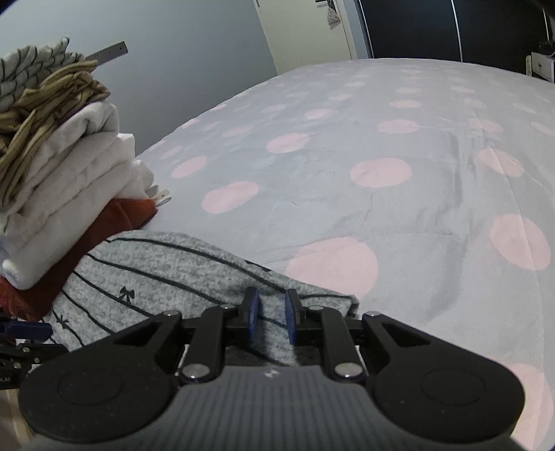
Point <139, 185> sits 0.341 meters from the camera.
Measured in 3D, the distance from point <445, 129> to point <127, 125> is 1.636 meters.
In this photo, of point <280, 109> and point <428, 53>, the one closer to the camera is point <280, 109>.
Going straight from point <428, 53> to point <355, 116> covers 1.839 meters.
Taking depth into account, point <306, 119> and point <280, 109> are 0.135 meters apart.
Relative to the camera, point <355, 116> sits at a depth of 0.435 meters.
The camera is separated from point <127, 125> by 1.320 meters.
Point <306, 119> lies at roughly 0.480 meters from the camera.
